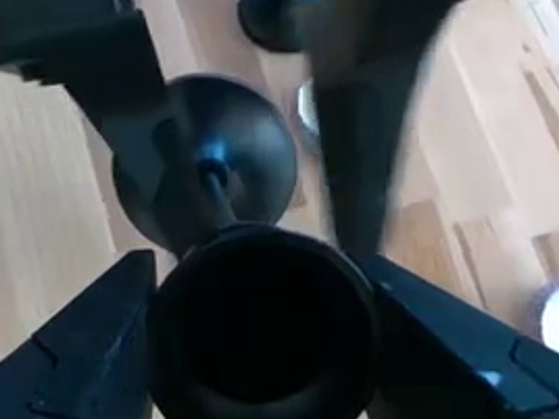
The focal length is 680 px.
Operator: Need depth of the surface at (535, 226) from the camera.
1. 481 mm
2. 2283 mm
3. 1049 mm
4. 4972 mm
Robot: 1. 481 mm
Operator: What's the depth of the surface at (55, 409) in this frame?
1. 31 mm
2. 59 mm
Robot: 2. 59 mm
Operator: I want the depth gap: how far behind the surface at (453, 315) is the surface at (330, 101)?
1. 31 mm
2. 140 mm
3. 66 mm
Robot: 3. 66 mm
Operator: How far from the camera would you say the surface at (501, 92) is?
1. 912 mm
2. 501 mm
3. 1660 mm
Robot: 2. 501 mm
